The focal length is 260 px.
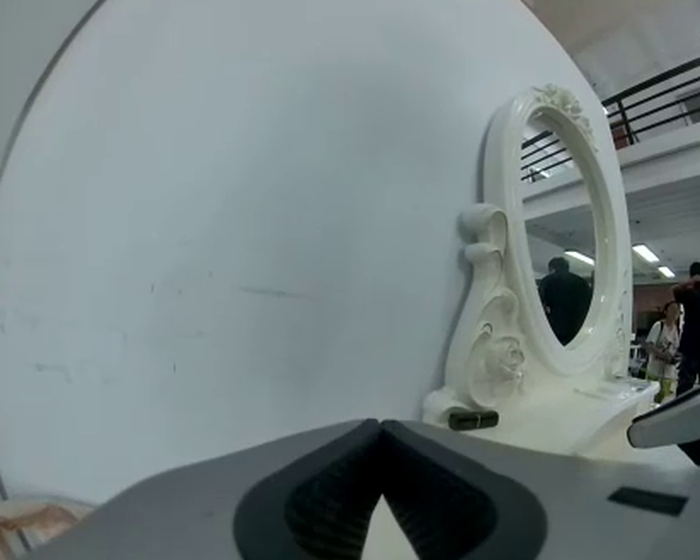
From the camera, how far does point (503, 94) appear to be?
458 millimetres

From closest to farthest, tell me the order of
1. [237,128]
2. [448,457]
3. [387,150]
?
[448,457], [237,128], [387,150]

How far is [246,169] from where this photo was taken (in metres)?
0.301

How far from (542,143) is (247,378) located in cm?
75.2

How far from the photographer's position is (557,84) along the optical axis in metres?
0.575

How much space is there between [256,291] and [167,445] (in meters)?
0.221

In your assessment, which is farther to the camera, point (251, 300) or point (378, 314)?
point (378, 314)

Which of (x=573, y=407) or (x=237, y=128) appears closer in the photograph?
(x=237, y=128)

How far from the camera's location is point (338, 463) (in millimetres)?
67

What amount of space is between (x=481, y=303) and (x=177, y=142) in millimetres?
463

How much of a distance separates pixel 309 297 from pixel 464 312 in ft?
0.741

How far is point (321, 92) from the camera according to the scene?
0.334 meters

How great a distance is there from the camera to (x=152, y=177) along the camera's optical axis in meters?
0.267

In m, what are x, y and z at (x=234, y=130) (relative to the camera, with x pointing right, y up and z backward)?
(-0.153, 0.193, -0.298)

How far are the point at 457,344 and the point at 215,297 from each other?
0.323 metres

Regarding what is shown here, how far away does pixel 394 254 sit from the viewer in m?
0.353

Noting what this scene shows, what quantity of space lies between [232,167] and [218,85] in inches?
5.22

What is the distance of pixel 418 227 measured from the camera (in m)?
0.367

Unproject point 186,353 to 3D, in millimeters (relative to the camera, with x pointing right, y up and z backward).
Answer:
(-190, -82, -268)

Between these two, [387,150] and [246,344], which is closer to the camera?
[246,344]

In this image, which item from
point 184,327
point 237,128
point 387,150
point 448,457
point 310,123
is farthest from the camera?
point 387,150

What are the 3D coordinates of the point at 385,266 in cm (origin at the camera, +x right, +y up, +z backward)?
(4.9, 1.9, -34.7)

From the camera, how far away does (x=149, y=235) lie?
0.869 ft
